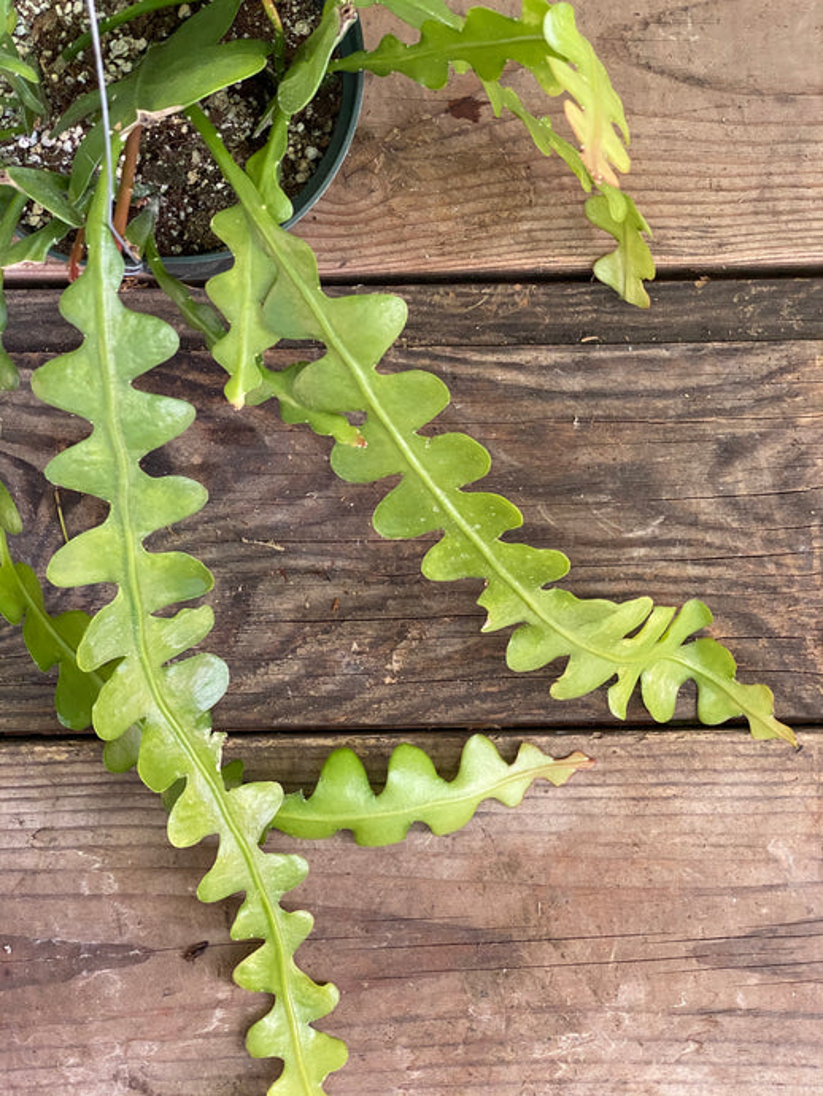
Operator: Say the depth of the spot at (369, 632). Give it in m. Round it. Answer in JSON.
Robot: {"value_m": 0.55}
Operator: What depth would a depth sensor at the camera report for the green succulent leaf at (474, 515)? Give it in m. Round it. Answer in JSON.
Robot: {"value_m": 0.46}
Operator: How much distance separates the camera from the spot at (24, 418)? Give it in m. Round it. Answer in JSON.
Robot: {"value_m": 0.54}
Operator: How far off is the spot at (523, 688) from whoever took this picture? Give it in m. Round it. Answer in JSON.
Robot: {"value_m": 0.55}
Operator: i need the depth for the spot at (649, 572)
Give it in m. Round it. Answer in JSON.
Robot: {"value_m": 0.55}
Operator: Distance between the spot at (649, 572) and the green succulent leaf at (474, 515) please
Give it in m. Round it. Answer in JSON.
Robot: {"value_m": 0.11}
